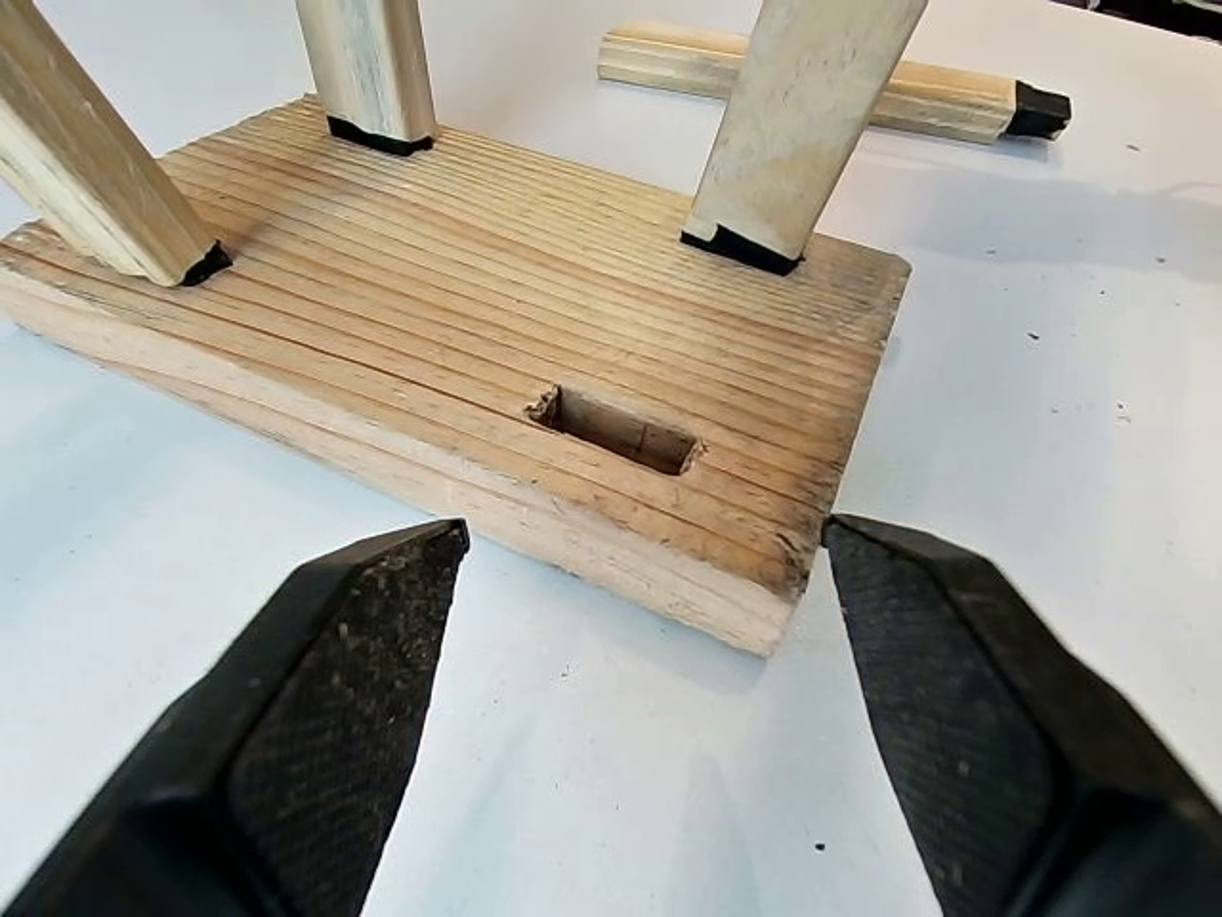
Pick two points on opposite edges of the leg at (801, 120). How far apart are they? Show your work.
Real span ≈ 3.6 cm
Edge pixels: (731, 95), (855, 139)
Span in pixels = √((855 − 731)² + (139 − 95)²) = 132 px
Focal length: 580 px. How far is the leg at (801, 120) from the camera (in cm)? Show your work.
Depth = focal length × real span / span in pixels = 580 × 3.6 / 132 = 15.8 cm
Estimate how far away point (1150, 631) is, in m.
0.144
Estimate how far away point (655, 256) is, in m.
0.182
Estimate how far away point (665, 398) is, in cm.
14.2
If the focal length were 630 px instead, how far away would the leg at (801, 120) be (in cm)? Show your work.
Depth = focal length × real span / span in pixels = 630 × 3.6 / 132 = 17.2 cm
